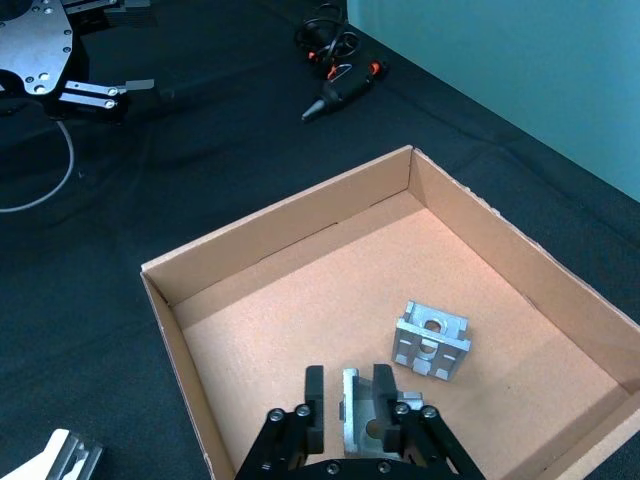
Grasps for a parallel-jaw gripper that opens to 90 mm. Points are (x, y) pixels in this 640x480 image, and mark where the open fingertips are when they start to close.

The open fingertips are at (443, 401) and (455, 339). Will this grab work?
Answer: Yes

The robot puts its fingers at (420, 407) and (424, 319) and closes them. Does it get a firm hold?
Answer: Yes

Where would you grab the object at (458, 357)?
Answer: [[358, 335], [495, 387]]

